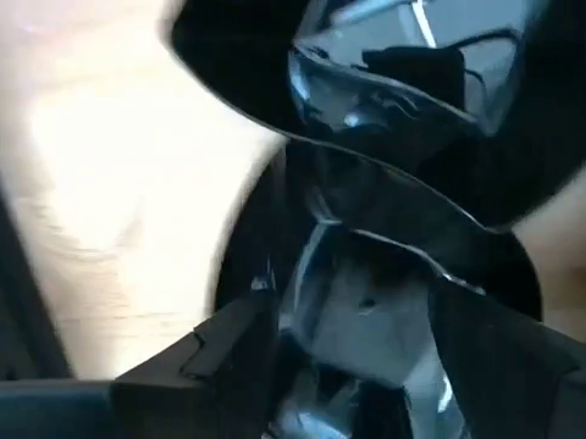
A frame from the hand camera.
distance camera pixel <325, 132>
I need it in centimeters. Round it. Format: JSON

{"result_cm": 12}

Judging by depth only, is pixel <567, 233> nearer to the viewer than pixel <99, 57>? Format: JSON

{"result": true}

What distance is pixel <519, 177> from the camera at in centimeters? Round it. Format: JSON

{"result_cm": 10}

